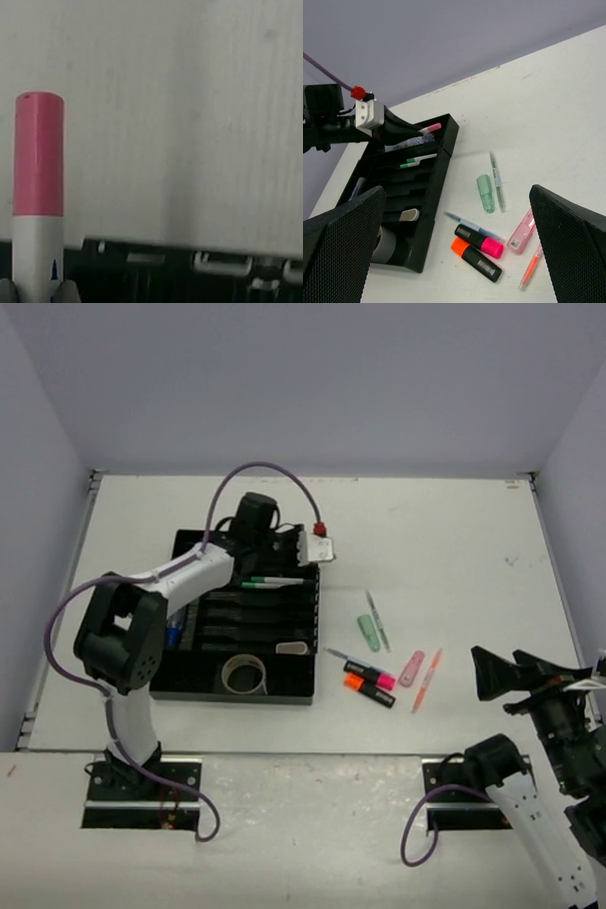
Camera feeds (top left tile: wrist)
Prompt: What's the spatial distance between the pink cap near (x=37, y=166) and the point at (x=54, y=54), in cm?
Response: The Euclidean distance from the pink cap near (x=37, y=166) to the point at (x=54, y=54) measures 14.4cm.

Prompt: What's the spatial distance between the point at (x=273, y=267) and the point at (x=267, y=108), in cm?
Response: The Euclidean distance from the point at (x=273, y=267) to the point at (x=267, y=108) measures 7.8cm.

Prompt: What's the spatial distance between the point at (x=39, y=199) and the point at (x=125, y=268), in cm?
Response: The Euclidean distance from the point at (x=39, y=199) to the point at (x=125, y=268) measures 6.7cm.

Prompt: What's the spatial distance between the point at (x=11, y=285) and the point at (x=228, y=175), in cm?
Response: The Euclidean distance from the point at (x=11, y=285) to the point at (x=228, y=175) measures 12.5cm.

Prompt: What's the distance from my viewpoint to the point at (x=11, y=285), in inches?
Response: The point at (x=11, y=285) has a depth from the camera of 5.3in.

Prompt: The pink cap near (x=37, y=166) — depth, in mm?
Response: The camera sees the pink cap near (x=37, y=166) at a depth of 139mm.

